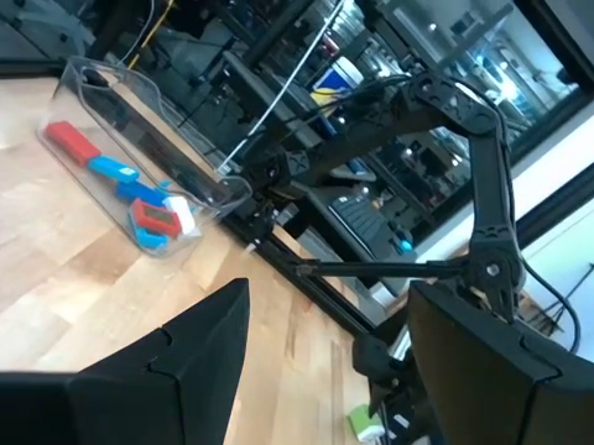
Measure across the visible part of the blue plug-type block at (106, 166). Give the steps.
True span ≈ 6.1 cm
Endpoints: (91, 159), (136, 179)
Span in pixels = √((136 − 91)² + (179 − 159)²) = 49 px
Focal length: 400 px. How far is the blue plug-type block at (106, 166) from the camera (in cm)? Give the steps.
Depth = focal length × true span / span in pixels = 400 × 6.1 / 49 = 49.8 cm
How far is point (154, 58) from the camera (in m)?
3.34
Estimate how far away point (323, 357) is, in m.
0.64
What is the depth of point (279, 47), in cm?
111.3
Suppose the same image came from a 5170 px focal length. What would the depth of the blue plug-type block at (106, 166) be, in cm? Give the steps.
Depth = focal length × true span / span in pixels = 5170 × 6.1 / 49 = 643.6 cm
